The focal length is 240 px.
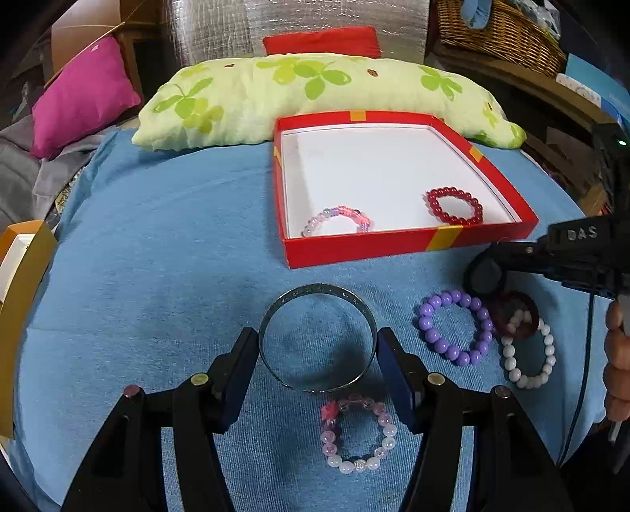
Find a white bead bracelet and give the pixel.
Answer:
(530, 354)

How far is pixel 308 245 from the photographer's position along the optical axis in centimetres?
16.2

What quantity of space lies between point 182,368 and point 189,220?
5.98 inches

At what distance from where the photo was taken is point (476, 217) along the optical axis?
0.199 meters

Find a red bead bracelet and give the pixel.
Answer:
(454, 206)

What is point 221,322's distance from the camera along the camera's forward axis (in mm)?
154

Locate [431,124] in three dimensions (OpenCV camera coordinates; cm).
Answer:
(20.2, -25.3, 32.7)

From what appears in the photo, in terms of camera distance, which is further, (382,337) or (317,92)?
(317,92)

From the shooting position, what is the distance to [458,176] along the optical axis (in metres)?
0.248

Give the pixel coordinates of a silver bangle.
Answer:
(317, 338)

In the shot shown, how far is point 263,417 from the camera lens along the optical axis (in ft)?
0.386

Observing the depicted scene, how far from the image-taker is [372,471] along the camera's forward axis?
0.097 meters

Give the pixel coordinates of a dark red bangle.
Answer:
(515, 315)

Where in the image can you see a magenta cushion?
(82, 95)

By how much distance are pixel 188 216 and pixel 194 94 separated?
0.764 ft

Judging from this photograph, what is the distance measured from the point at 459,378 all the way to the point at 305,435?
0.100 m

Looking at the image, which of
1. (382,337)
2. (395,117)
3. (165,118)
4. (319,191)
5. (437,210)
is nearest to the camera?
(382,337)

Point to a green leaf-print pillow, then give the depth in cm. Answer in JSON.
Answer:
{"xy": [315, 95], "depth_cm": 29.7}

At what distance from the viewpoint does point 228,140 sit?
32.1 centimetres

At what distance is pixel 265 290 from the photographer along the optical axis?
0.170 m

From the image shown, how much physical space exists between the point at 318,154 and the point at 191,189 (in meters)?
0.165

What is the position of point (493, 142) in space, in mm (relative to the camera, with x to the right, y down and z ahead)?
(369, -264, 345)

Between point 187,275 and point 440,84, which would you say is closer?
point 187,275
